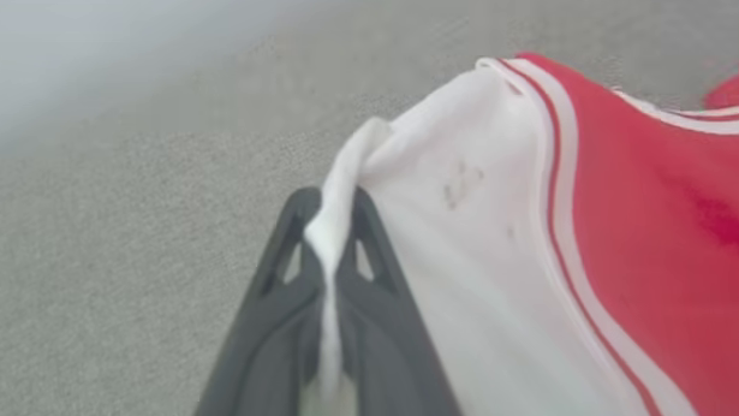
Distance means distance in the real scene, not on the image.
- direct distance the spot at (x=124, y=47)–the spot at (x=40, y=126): 12 centimetres.
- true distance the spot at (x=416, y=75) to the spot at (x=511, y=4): 8 centimetres.
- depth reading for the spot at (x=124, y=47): 53 centimetres.
